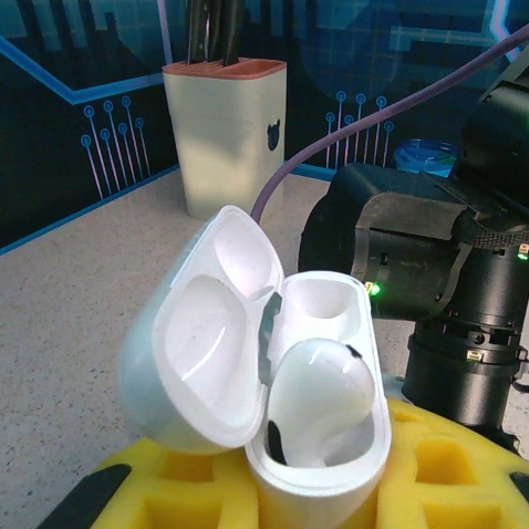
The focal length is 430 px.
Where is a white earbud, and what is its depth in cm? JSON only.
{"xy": [321, 395], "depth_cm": 6.0}
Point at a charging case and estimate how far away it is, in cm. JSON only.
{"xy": [206, 345], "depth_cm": 6.1}
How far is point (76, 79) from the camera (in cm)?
61.0
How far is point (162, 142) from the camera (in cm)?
78.7
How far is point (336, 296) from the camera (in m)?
0.096
